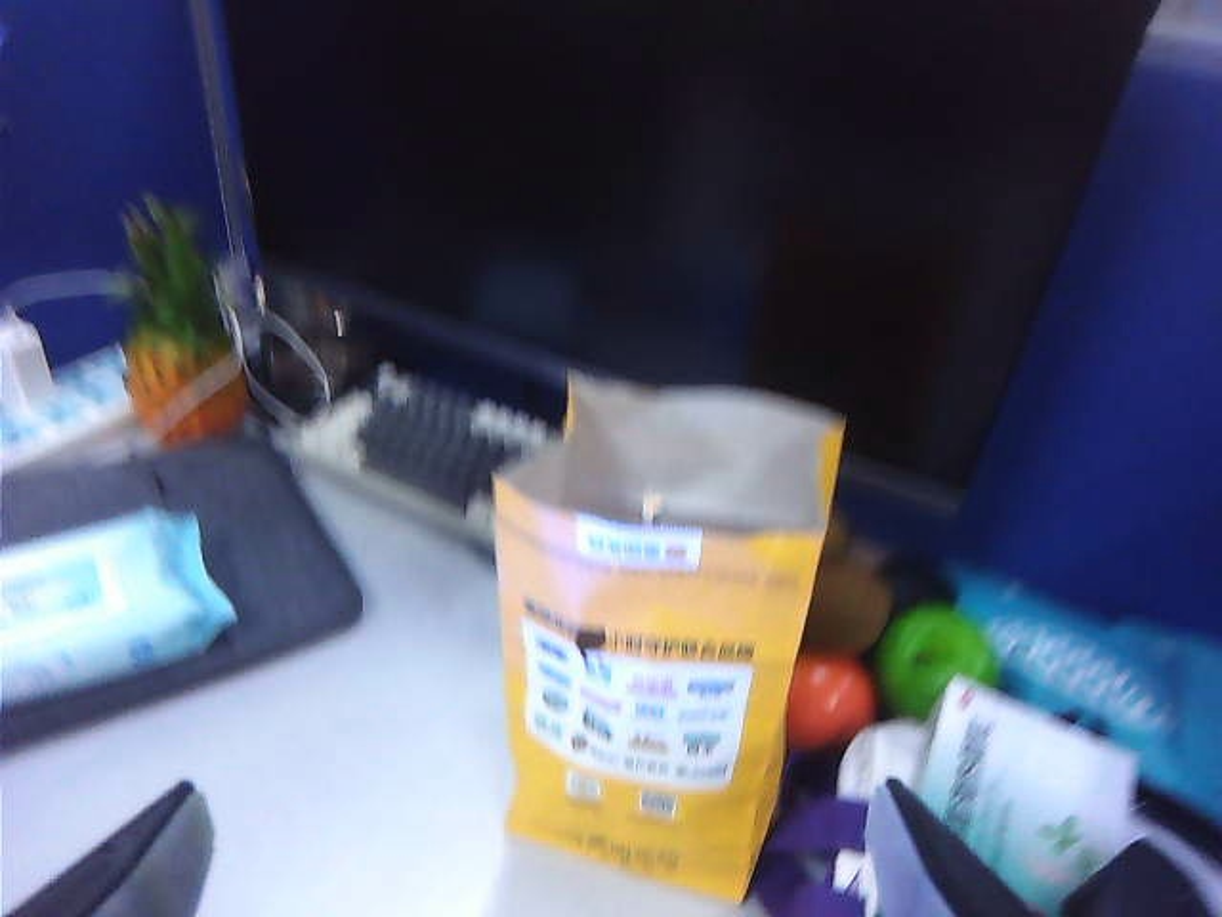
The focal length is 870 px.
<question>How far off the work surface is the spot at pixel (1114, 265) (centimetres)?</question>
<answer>32.3 cm</answer>
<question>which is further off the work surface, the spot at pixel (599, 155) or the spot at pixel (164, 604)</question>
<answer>the spot at pixel (599, 155)</answer>
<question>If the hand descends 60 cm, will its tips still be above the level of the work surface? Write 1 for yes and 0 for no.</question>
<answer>0</answer>
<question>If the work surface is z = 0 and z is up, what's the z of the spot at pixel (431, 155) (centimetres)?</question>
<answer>32.0 cm</answer>
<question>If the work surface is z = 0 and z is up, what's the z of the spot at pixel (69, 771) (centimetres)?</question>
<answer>0.0 cm</answer>
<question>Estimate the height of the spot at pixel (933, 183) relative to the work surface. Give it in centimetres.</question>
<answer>37.8 cm</answer>
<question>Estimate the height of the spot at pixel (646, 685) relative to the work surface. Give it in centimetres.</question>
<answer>18.5 cm</answer>
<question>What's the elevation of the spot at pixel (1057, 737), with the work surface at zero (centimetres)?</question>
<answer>11.8 cm</answer>
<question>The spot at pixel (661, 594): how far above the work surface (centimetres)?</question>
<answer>24.2 cm</answer>
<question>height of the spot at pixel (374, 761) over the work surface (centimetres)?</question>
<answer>0.0 cm</answer>
